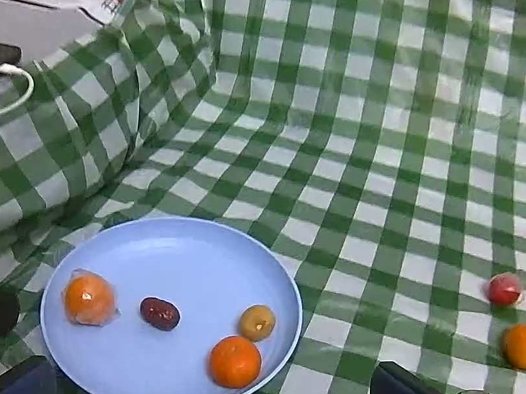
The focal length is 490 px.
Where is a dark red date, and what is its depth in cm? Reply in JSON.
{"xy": [159, 312], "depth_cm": 36.6}
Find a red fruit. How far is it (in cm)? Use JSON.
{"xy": [505, 288], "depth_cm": 39.4}
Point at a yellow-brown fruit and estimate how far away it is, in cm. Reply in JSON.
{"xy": [257, 322], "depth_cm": 36.0}
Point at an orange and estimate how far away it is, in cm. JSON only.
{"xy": [234, 361], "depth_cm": 32.7}
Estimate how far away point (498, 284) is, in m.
0.40
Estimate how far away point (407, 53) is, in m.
0.57
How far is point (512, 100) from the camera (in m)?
0.53
